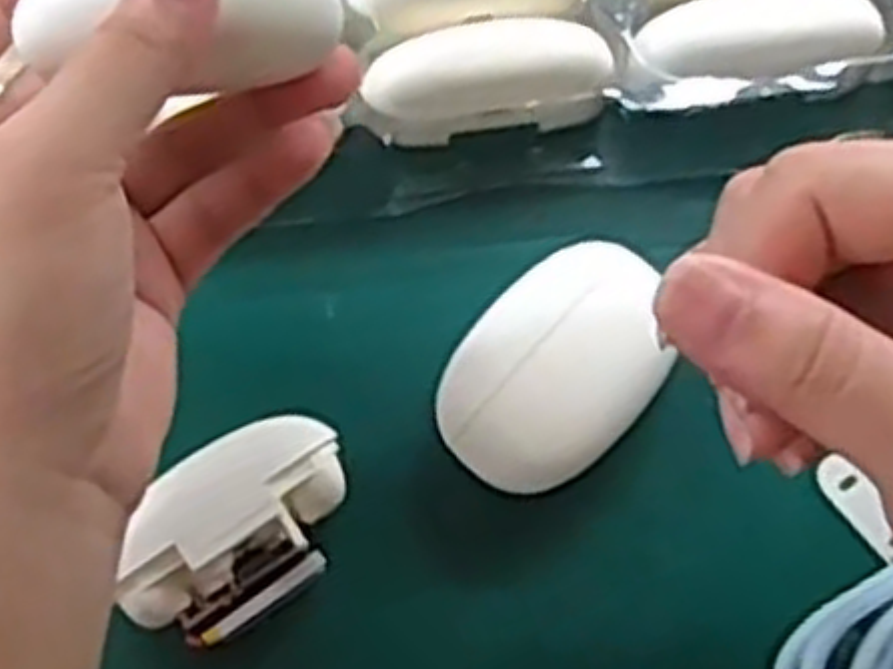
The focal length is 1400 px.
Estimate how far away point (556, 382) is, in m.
0.340
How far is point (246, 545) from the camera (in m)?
0.325
